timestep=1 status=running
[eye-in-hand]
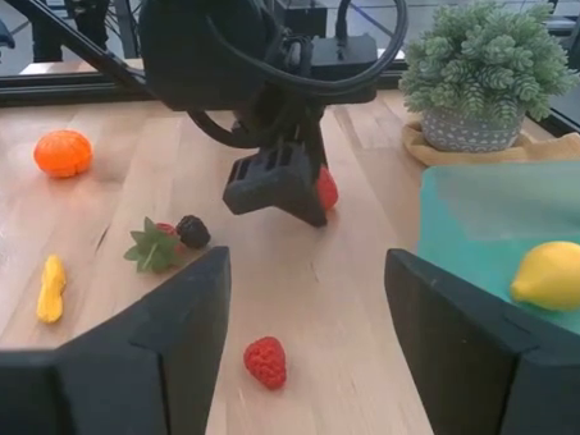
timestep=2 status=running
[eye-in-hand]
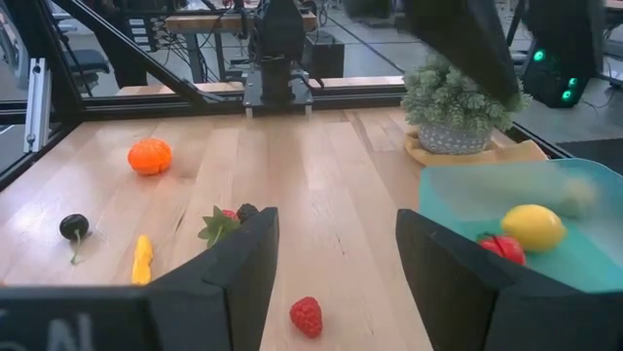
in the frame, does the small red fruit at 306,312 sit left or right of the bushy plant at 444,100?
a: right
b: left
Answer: b: left
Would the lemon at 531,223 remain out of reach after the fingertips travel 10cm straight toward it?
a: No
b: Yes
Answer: b: Yes
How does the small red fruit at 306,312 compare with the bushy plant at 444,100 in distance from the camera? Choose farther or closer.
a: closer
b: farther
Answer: a: closer
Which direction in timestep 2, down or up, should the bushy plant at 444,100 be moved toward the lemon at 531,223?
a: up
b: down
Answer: b: down
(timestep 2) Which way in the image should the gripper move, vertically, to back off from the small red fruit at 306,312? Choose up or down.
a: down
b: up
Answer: b: up
